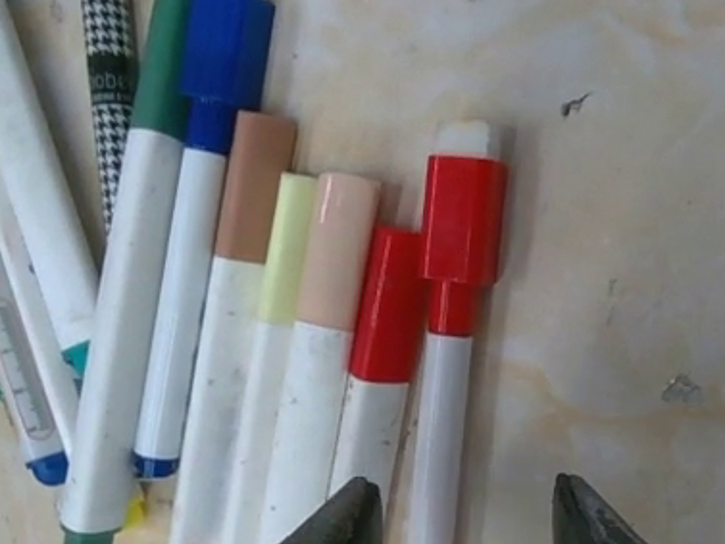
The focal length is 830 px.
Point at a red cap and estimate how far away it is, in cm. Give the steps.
Position in the image: (395, 287)
Edges: (380, 381), (403, 229)
Size in pixels = sqrt((403 - 380)**2 + (381 - 229)**2) = 154 px
Physical size ~ 3.1 cm
Distance = focal length * physical size / size in pixels = 830 * 3.1 / 154 = 16.7 cm
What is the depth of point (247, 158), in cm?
17.2
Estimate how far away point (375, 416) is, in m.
0.172
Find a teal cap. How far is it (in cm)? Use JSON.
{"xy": [156, 104], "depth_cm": 17.2}
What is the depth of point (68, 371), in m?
0.192
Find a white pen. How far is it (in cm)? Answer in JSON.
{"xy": [100, 485], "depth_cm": 17.9}
